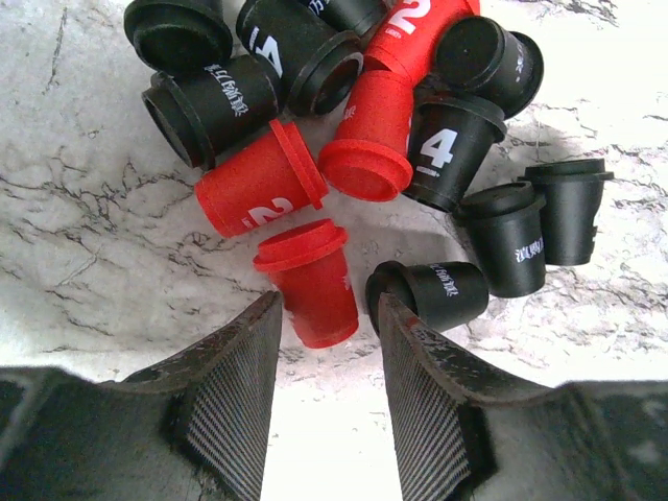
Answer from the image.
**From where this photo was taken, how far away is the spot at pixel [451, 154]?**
15.4 cm.

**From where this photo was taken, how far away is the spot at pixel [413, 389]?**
8.5 cm.

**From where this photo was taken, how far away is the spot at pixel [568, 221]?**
16.4 cm.

